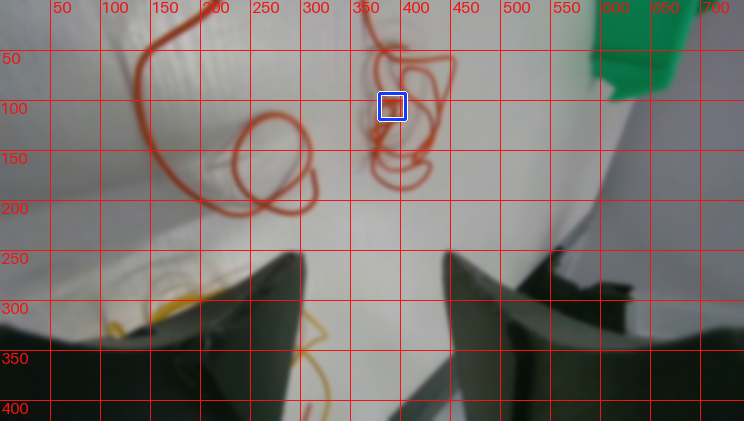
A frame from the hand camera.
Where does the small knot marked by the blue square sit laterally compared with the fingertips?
About 9 millimeters to the right.

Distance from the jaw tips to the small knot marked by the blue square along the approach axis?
94 millimeters more.

